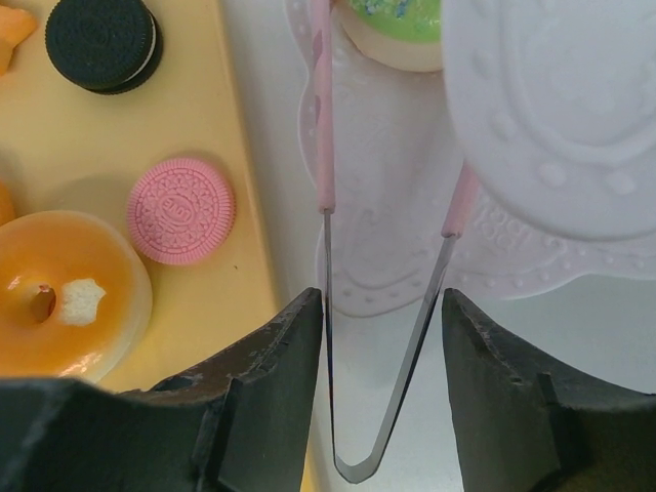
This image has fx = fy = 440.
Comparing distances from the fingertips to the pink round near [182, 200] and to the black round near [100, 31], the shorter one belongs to the pink round.
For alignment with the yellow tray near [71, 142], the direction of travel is left.
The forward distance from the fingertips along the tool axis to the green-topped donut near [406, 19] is 8cm.
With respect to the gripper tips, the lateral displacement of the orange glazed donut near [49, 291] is 12cm to the left.
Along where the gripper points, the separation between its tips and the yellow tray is 8cm.
